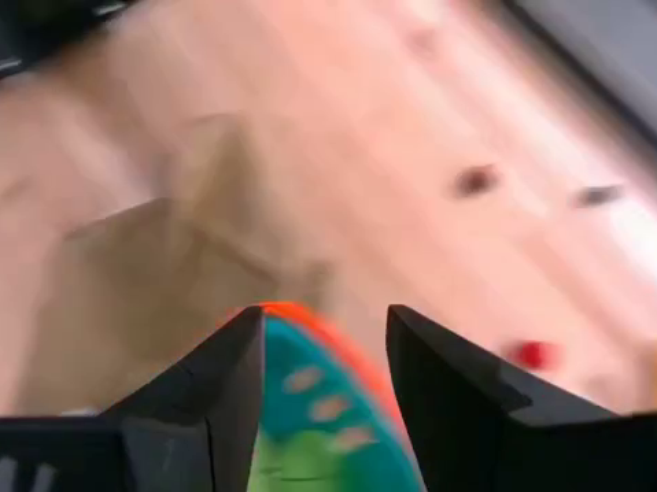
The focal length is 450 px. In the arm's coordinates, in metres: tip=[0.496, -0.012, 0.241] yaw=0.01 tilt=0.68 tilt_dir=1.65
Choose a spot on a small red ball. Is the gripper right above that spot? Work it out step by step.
Small red ball: at (535, 355)
Where the gripper would land: (320, 369)
Offset right in the image ≈ 0.162 m
Offset up in the image ≈ 0.009 m
Image right, in the arm's axes = (cos(yaw), sin(yaw)) = (cos(0.01), sin(0.01)) = (1.000, 0.010)
Image up, in the arm's axes = (-sin(yaw), cos(yaw)) = (-0.010, 1.000)
Move = offset right * image right + offset up * image up = 0.162 * (1.000, 0.010) + 0.009 * (-0.010, 1.000) = (0.162, 0.011) m
Goal = tip + move = (0.496, -0.012) + (0.162, 0.011) = (0.658, -0.001) m
Distance to move = sqrt(0.162^2 + 0.011^2) = 0.162 m
Lined up (within 0.02 m)? 0.162 >= 0.02, so no
